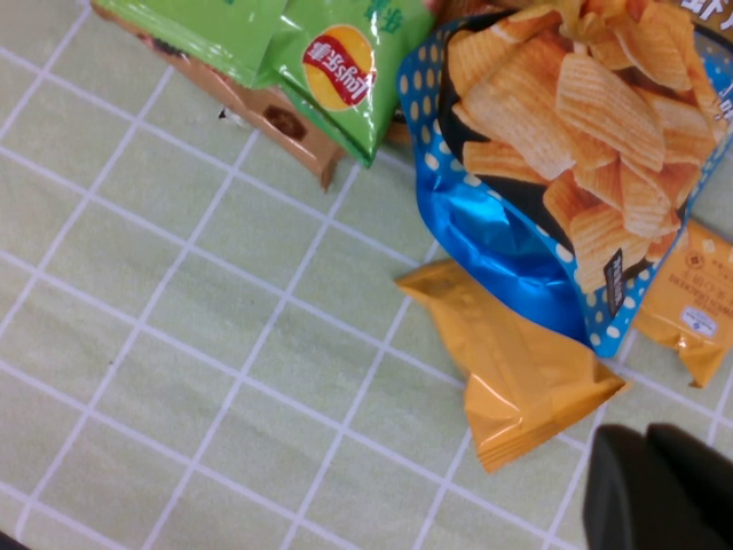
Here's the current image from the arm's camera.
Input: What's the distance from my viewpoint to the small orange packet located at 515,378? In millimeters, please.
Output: 282 millimeters
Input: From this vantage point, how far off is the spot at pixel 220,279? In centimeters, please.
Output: 30.5 centimeters
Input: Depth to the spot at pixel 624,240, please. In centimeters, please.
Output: 25.9 centimeters
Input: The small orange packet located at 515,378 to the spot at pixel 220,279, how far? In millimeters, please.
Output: 133 millimeters
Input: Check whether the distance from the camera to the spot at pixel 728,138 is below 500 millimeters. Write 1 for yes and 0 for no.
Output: 1
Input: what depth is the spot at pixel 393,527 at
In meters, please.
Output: 0.290 meters
